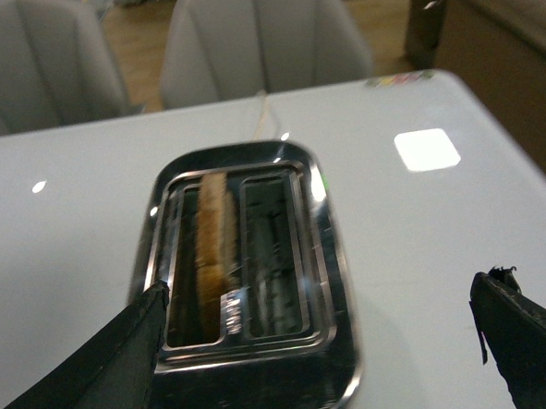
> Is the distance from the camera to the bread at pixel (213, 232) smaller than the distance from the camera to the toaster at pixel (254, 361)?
nope
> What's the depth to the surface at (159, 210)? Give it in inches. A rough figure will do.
about 12in
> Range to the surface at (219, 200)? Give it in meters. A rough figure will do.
about 0.26m
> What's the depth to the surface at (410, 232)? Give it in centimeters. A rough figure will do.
about 50cm
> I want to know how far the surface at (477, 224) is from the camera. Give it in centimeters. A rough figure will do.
about 49cm
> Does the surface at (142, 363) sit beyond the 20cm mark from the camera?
nope
